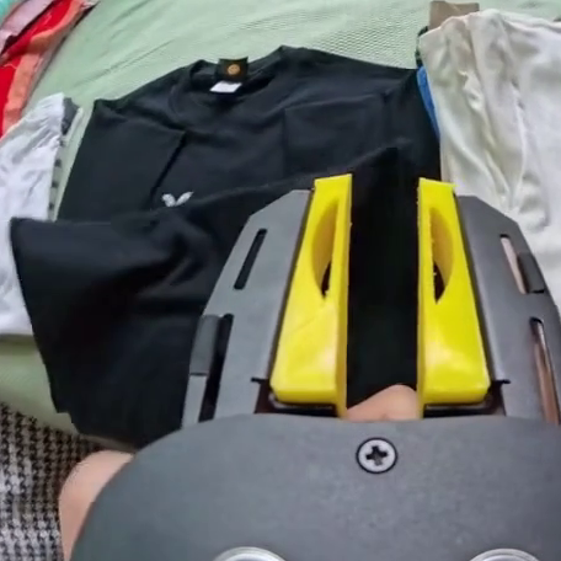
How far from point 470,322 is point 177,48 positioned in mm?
625

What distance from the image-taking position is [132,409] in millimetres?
354

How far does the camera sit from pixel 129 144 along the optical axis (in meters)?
0.445

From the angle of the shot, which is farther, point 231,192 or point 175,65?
point 175,65

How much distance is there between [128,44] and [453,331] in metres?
0.771

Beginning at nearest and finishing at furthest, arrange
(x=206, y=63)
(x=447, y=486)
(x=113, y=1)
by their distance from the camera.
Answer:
(x=447, y=486) → (x=206, y=63) → (x=113, y=1)

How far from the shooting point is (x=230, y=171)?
0.381m

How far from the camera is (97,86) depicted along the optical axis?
1.786 ft

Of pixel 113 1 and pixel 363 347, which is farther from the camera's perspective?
pixel 113 1

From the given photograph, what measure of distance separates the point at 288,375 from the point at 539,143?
219 millimetres

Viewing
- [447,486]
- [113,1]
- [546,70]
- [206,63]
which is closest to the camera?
[447,486]

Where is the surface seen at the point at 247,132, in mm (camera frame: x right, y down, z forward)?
(-45, -172, 389)

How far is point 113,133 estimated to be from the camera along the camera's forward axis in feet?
1.518

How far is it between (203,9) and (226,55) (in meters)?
0.209

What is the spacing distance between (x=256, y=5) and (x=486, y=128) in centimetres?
52.0

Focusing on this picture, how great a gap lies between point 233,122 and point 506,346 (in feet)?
1.353

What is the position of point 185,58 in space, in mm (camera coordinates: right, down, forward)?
(-176, -337, 480)

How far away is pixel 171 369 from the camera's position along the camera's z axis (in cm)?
34.3

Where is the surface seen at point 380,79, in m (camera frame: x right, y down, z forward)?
(0.109, -0.236, 0.345)

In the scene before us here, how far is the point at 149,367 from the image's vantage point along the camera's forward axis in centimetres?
35.3

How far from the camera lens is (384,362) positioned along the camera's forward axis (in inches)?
10.52

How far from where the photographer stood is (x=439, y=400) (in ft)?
0.204
